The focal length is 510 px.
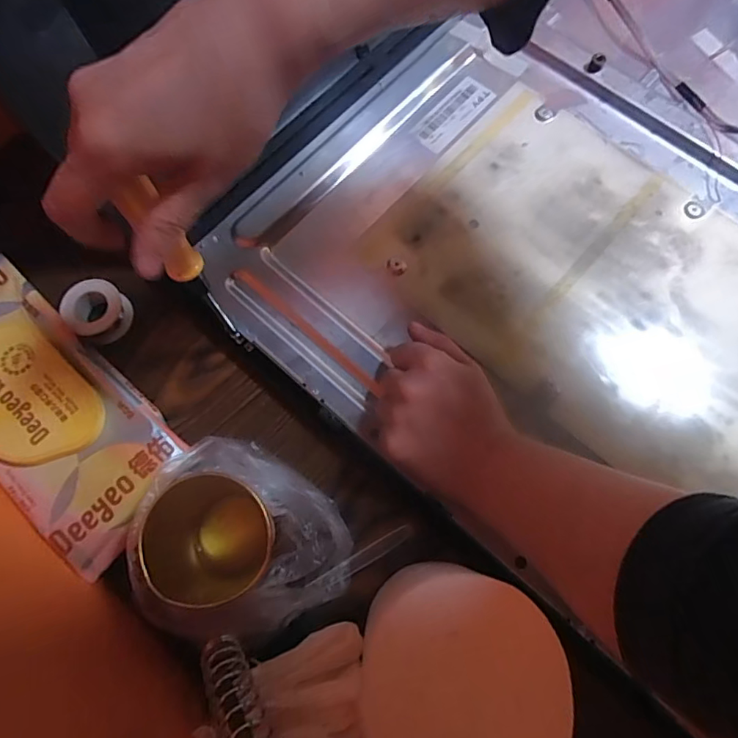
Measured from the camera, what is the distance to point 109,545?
31.5 cm

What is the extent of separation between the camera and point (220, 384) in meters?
0.367

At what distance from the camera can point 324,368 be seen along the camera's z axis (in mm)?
351

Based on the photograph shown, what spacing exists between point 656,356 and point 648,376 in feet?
0.058

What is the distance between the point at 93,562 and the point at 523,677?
255 millimetres

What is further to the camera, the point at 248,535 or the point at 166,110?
the point at 248,535

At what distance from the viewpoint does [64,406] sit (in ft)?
1.092

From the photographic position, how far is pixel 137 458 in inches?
12.86

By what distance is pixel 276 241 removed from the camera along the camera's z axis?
0.373 meters

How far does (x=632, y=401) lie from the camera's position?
1.138 feet

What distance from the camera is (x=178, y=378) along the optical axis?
368 millimetres

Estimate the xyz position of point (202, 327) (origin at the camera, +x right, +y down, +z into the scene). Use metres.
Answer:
(-0.124, -0.031, 0.378)

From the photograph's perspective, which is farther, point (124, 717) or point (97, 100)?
point (124, 717)

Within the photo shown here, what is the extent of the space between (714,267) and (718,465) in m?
0.146

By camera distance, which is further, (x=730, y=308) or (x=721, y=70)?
(x=721, y=70)

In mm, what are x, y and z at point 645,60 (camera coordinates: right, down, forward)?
(232, -258, 424)

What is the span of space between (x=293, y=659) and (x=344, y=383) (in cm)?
16.8

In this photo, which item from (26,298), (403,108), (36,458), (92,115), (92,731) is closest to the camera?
(92,115)

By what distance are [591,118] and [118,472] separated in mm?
445

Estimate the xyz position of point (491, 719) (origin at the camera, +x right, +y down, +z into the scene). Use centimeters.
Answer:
(5.3, 15.2, 22.0)

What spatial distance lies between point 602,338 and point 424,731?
0.268 metres

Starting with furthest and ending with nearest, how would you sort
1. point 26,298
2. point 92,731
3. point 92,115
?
1. point 26,298
2. point 92,731
3. point 92,115

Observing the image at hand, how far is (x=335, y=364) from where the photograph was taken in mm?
353
